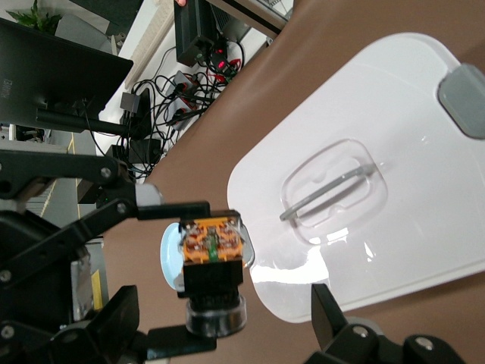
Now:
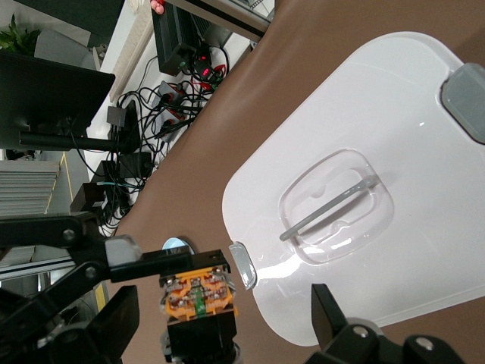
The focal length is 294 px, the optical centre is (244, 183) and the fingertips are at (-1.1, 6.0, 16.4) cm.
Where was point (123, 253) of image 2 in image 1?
[150, 197]
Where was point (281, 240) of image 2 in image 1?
[281, 220]
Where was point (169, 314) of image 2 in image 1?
[185, 255]
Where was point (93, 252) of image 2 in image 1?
[125, 192]
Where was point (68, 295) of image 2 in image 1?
[101, 226]
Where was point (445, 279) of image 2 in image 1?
[430, 260]
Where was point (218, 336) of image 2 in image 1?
[227, 280]
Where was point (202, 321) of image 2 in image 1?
[214, 265]
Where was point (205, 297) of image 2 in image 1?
[218, 244]
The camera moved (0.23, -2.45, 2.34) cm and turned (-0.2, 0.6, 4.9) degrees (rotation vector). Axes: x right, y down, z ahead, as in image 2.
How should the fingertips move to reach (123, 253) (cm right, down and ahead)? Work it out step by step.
In image 1: (150, 197)
Lens distortion: small
With the camera's turn undone = (150, 197) rotated by (0.2, -0.6, -4.9) degrees = (148, 204)
Disparity in y = 204 − 253 = -49 px
Pixels from centre = 204 − 183 = 21 px
Depth = (focal length × move down − pixels from centre × move ahead) ÷ disparity = (294 × (-2.45) − 21 × 2.34) ÷ (-49) = (-720.3 − 49.14) ÷ (-49) = -769.44 ÷ (-49) = 15.7 cm
Right of the camera = (x − centre x) × depth ÷ focal length = (123 − 244) × 15.7 ÷ 294 = -6.5 cm
Down from the camera = (y − centre y) × depth ÷ focal length = (253 − 183) × 15.7 ÷ 294 = 3.7 cm
From the fingertips = (right, down, depth) − fingertips = (-6.5, 3.7, 15.7) − (-1.1, 6.0, 16.4) = (-5.4, -2.3, -0.7) cm
Would closing now pinch that exact spot? no
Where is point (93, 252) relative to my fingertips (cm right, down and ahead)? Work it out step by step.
In image 1: (125, 192)
Lens distortion: small
With the camera's turn undone = (125, 192) rotated by (0.2, -0.6, -4.9) degrees = (123, 201)
Disparity in y = 201 − 252 = -51 px
Pixels from centre = 201 − 183 = 18 px
Depth = (focal length × move down − pixels from centre × move ahead) ÷ disparity = (294 × (-2.45) − 18 × 2.34) ÷ (-51) = (-720.3 − 42.12) ÷ (-51) = -762.42 ÷ (-51) = 14.9 cm
Right of the camera = (x − centre x) × depth ÷ focal length = (93 − 244) × 14.9 ÷ 294 = -7.7 cm
Down from the camera = (y − centre y) × depth ÷ focal length = (252 − 183) × 14.9 ÷ 294 = 3.5 cm
From the fingertips = (right, down, depth) − fingertips = (-7.7, 3.5, 14.9) − (-1.1, 6.0, 16.4) = (-6.6, -2.5, -1.5) cm
Would closing now pinch that exact spot? no
